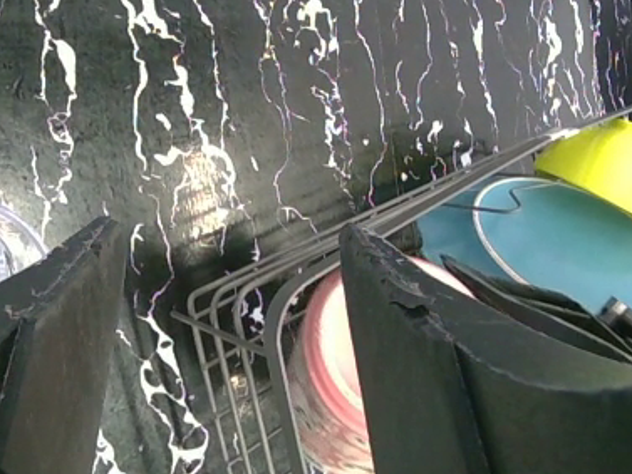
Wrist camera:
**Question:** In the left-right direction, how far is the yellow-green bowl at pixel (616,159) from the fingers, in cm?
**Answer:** 26.1 cm to the right

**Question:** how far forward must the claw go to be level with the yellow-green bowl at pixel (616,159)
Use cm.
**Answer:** 20.9 cm

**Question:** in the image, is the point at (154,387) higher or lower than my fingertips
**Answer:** lower

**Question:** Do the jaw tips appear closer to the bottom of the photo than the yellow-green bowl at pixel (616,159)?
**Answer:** yes

